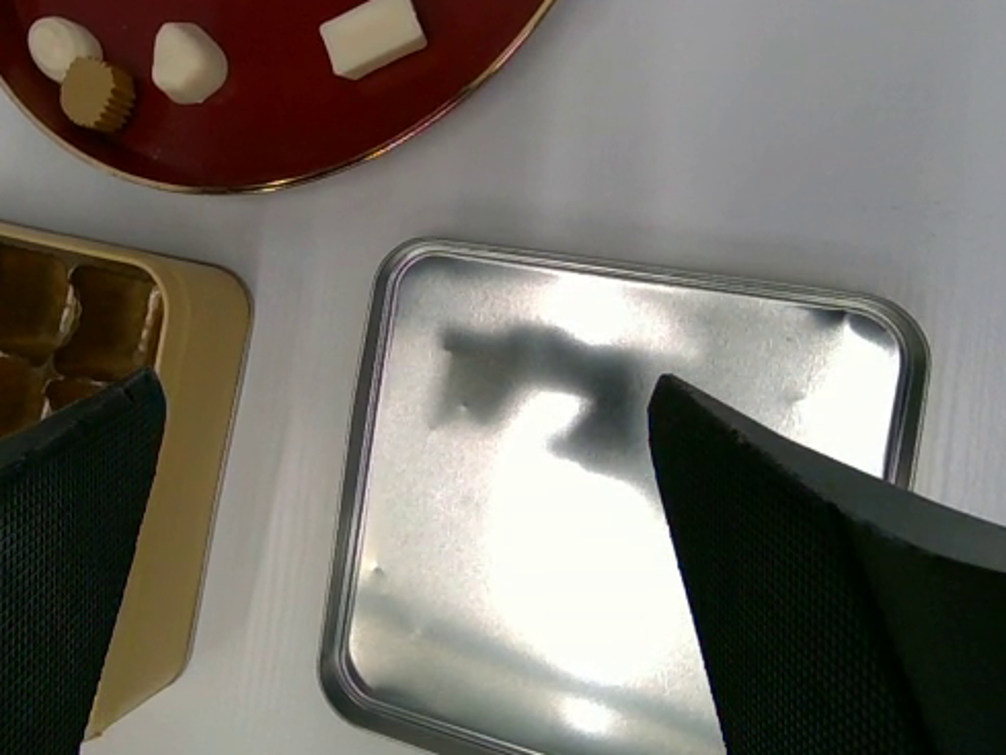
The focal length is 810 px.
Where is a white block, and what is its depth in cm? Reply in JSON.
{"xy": [380, 31], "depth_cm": 29.6}
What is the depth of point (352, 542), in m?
0.311
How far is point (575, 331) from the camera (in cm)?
28.8
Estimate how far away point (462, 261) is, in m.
0.301
